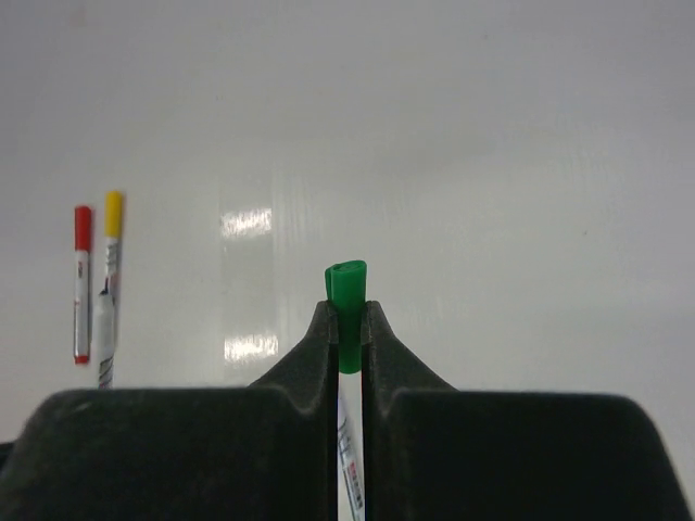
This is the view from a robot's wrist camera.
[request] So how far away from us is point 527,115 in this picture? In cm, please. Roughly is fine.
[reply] About 30 cm
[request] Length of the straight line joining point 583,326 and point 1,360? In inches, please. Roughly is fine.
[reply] About 20 in
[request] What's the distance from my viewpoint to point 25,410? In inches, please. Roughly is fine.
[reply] About 15 in
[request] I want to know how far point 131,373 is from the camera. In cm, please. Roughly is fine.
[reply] About 36 cm
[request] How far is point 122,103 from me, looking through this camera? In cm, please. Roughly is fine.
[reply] About 40 cm
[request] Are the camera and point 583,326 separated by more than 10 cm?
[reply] Yes
